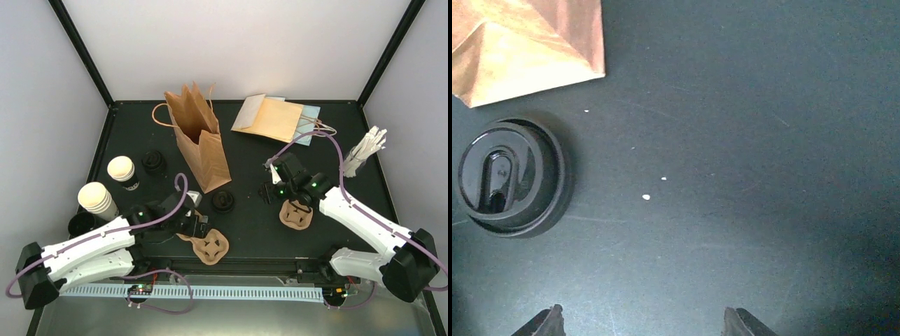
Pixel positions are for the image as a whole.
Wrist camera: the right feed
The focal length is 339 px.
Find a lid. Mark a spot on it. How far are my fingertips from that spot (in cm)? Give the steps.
Where the fingertips would meet: pixel (643, 325), depth ≈ 9.6 cm
Lid: pixel (512, 176), depth ≈ 22.6 cm
Forward = object depth - fingertip depth = 22.6 - 9.6 = 13.0 cm
Right of the fingertips ≈ -8.4 cm
Down from the fingertips ≈ -5.4 cm
Distance = √(forward² + right² + down²) = √(13.0² + (-8.4)² + (-5.4)²) = 16.4 cm
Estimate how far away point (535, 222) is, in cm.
23.3
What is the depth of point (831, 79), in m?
0.210
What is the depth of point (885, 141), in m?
0.199
